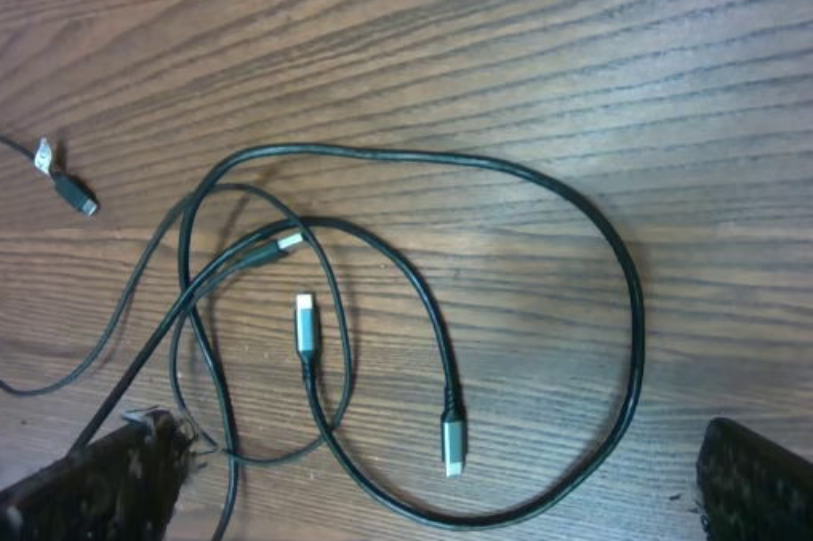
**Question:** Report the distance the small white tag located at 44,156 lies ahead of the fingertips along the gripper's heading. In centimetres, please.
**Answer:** 21.8

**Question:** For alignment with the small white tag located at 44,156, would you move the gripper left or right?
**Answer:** left

